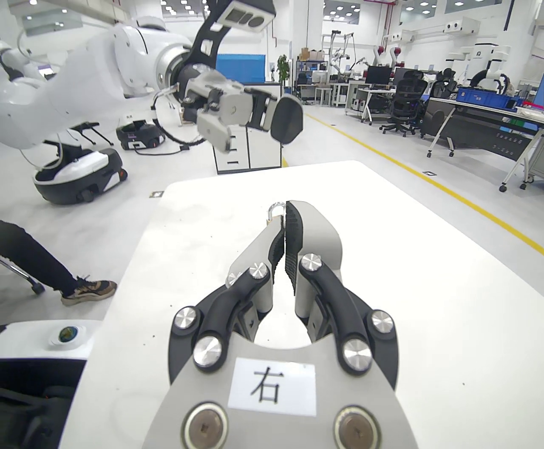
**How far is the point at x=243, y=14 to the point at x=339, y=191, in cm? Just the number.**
38.6

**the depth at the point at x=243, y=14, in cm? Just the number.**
19.6

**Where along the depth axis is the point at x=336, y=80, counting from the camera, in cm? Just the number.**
526.0

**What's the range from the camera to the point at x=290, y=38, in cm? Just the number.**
489.9

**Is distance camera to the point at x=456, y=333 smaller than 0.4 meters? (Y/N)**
Y

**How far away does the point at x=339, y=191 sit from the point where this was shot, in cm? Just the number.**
49.7

